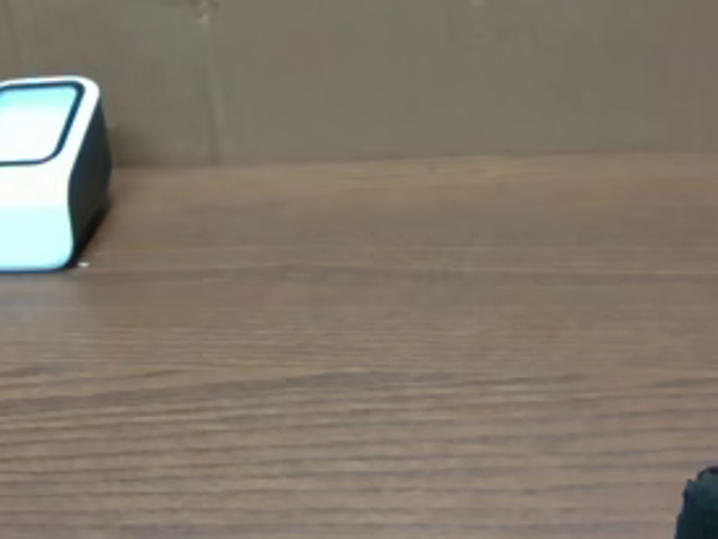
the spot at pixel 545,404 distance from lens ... 15 inches
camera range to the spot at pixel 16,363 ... 17 inches
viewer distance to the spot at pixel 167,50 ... 24 inches
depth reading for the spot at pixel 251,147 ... 25 inches
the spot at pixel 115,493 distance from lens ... 14 inches
